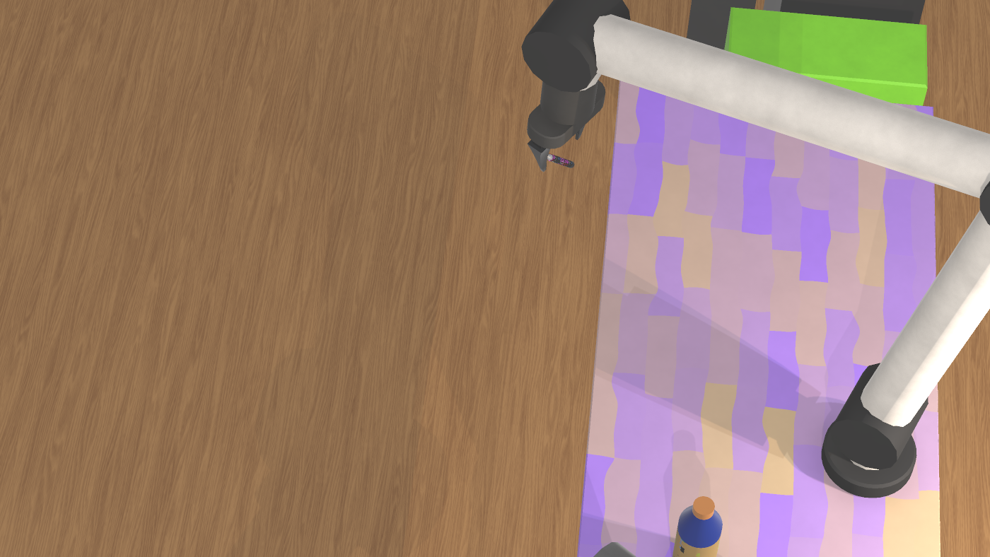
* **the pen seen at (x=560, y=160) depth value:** 3.33 meters
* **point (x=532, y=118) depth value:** 3.22 meters
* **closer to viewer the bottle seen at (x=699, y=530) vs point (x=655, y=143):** the bottle seen at (x=699, y=530)
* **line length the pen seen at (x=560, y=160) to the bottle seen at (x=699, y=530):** 0.55 meters
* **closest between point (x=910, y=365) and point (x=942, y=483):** point (x=910, y=365)
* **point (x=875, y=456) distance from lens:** 3.37 meters
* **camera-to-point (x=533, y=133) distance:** 3.22 meters
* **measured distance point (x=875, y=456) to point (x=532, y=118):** 0.70 meters
